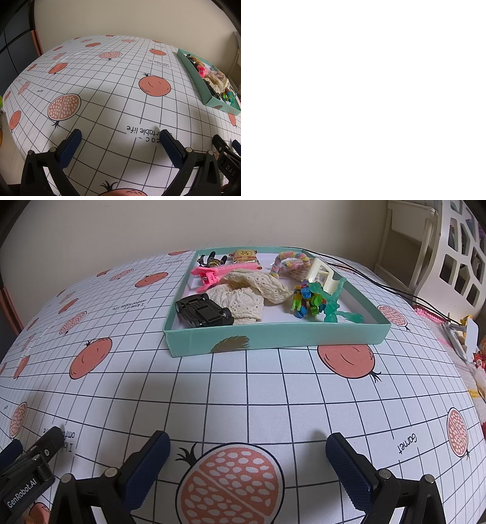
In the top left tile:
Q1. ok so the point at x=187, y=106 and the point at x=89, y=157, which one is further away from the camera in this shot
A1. point at x=187, y=106

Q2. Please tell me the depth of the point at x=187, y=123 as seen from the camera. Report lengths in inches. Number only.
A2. 4.7

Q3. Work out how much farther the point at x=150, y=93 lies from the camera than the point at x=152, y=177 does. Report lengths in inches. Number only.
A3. 3.2

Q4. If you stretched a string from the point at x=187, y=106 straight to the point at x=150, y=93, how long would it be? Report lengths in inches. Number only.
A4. 3.1

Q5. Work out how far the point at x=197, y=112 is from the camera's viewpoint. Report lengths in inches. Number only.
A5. 5.2

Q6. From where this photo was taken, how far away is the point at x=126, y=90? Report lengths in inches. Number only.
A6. 6.4

